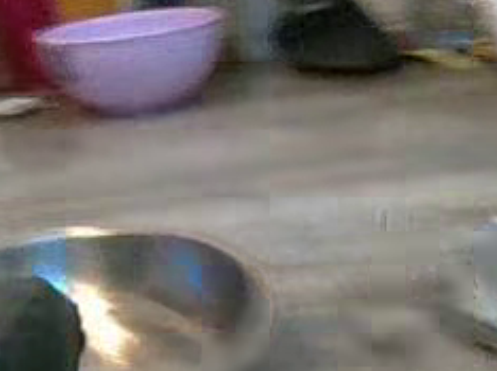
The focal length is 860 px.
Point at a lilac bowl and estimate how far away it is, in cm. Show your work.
Location: (126, 64)
Opposite edges: (54, 76), (219, 48)
Apparent size = √((219 − 54)² + (76 − 48)²) = 167 px
Physical size ≈ 12.7 cm
Distance from the camera = focal length × physical size / apparent size = 860 × 12.7 / 167 = 65.4 cm
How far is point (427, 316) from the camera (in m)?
0.306
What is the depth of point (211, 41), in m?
0.656
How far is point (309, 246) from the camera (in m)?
0.382
